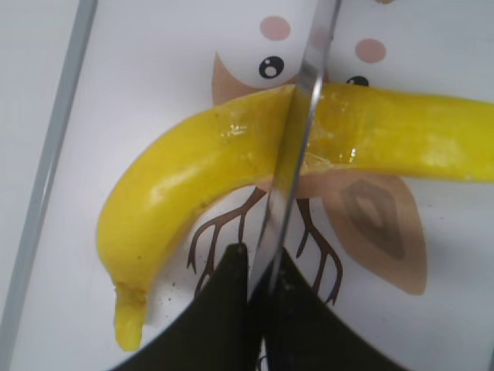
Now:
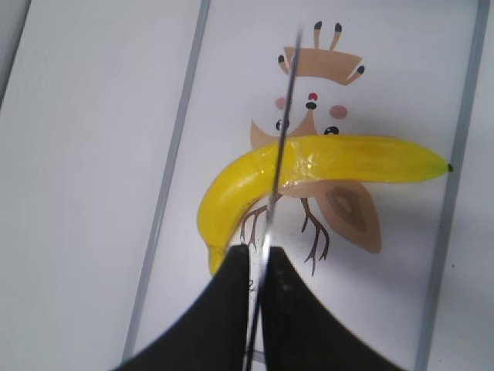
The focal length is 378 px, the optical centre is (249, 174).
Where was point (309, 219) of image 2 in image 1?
[311, 236]
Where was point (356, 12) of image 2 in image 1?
out of view
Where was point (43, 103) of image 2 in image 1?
out of view
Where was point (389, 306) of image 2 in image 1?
on the gripper
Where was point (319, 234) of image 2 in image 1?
[327, 262]
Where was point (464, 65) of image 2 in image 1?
out of view
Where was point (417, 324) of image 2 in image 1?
on the gripper
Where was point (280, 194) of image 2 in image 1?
[263, 191]
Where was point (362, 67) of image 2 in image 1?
out of view
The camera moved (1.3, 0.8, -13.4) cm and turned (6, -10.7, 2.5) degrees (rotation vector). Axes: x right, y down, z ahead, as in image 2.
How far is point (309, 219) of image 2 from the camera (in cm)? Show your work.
In image 1: (311, 236)
Lens distortion: small
With the camera's turn undone = (311, 236) rotated by (-6, 10.7, -2.5) degrees = (393, 277)
Parallax in x = 393 − 309 = 84 px
Pixels from centre = 393 − 249 = 144 px
Depth = (focal length × move right − pixels from centre × move ahead) / parallax = (378 × 1.3 − 144 × (-13.4)) / 84 = (491.4 − (-1929.6)) / 84 = 2421 / 84 = 28.8 cm
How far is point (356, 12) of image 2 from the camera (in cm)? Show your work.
In image 1: out of view, so can't triangulate
Depth by eye ≈ 29.8 cm
